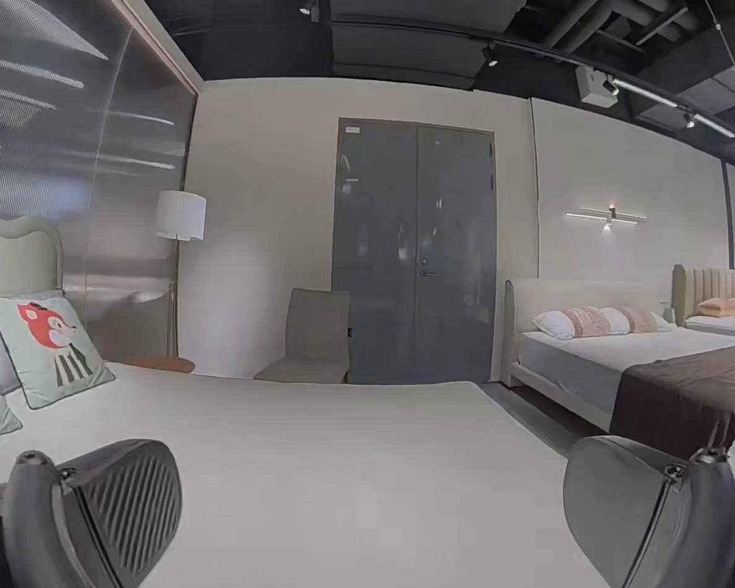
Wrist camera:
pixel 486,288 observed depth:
301.8 centimeters.
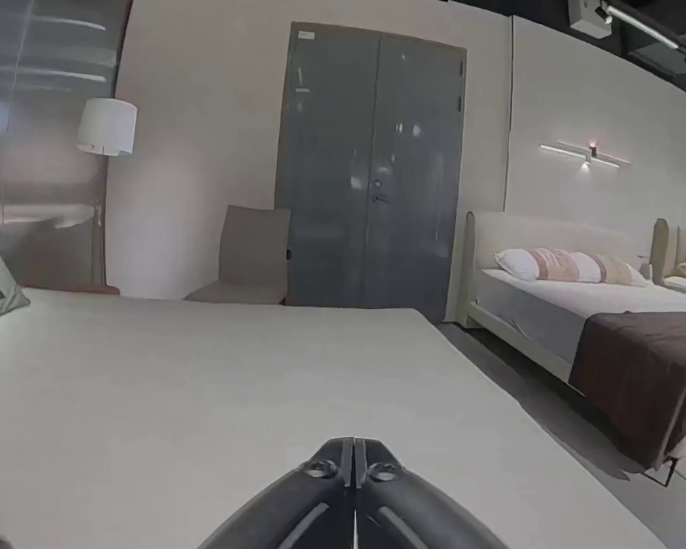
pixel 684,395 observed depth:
97.2 centimeters.
